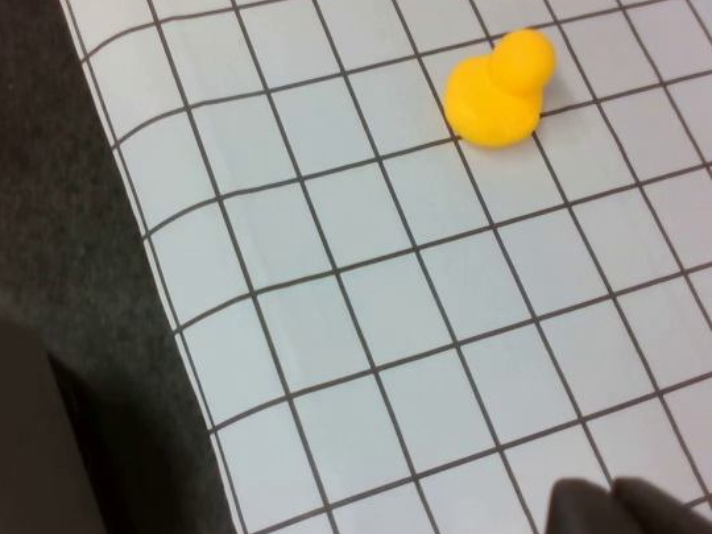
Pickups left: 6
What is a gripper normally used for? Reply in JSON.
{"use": "grasping and holding objects"}
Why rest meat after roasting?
Resting lets the juices redistribute so the meat stays moist when sliced.
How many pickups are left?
6 pickups
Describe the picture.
A small, rounded yellow object sits on a white sheet with a dark grid, with a dark surface to the left and a dark shape at the bottom right.
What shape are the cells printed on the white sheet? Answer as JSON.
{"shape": "square"}
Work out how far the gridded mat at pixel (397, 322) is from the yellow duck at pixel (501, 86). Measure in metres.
About 0.122 metres
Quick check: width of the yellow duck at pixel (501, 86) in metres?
About 0.044 metres
